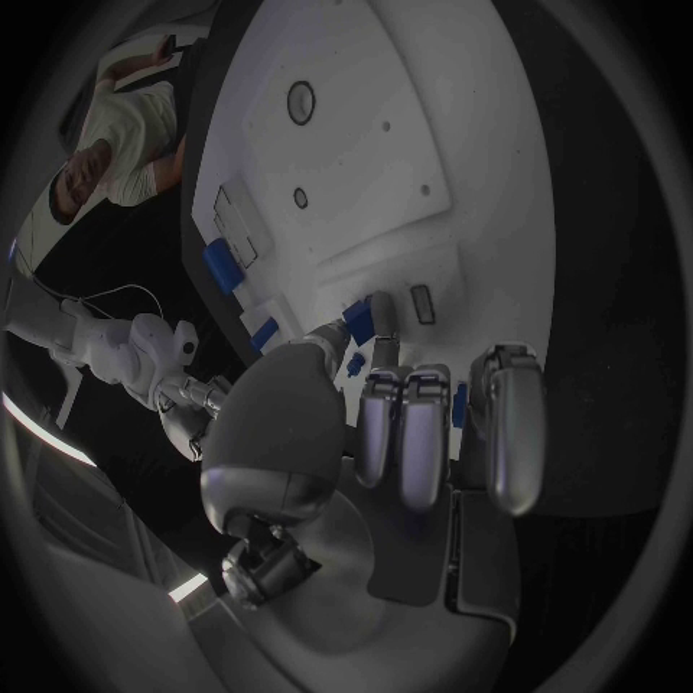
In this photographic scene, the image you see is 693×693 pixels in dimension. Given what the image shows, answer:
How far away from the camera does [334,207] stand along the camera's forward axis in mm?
109

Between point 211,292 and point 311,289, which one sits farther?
point 211,292

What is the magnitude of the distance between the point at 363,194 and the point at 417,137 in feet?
0.127

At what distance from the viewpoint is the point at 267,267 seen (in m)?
0.198

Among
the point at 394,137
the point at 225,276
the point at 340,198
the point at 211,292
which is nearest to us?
the point at 394,137

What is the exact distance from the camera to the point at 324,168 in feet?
0.316

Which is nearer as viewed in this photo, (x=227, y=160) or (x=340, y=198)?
(x=340, y=198)

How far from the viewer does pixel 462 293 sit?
0.096 meters

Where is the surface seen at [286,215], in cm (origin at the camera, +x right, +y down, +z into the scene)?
(-4.8, -8.1, 13.2)

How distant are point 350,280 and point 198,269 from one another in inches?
17.20

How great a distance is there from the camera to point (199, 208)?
21.0 cm

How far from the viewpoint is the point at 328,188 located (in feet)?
0.339

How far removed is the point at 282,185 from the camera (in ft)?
0.386

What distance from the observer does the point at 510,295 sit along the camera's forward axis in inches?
3.35

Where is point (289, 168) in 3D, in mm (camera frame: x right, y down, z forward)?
(-40, -97, 106)

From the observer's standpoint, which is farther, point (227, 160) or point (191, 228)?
point (191, 228)

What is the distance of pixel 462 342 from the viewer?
11.2cm

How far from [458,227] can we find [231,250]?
0.241 meters

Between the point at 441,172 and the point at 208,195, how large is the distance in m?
0.267

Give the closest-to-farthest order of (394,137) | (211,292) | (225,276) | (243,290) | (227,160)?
1. (394,137)
2. (227,160)
3. (225,276)
4. (243,290)
5. (211,292)

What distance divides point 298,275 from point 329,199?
0.080 metres

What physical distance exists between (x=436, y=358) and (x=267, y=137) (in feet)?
0.590

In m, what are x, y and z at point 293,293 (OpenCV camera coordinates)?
(-0.059, -0.046, 0.198)
